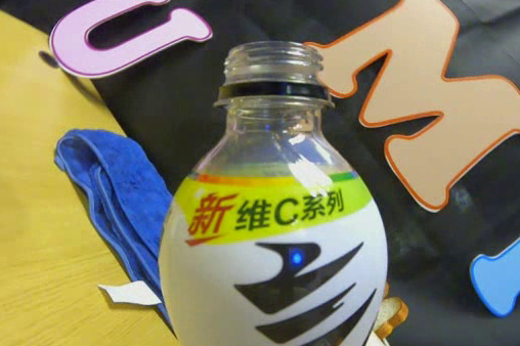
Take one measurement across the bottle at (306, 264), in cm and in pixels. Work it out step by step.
Actual size ≈ 5.1 cm
Edges: (160, 264), (386, 264)
Size in the image = 386 - 160 = 226 px
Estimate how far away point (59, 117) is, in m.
0.39
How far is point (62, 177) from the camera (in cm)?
31.6
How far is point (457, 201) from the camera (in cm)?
49.5
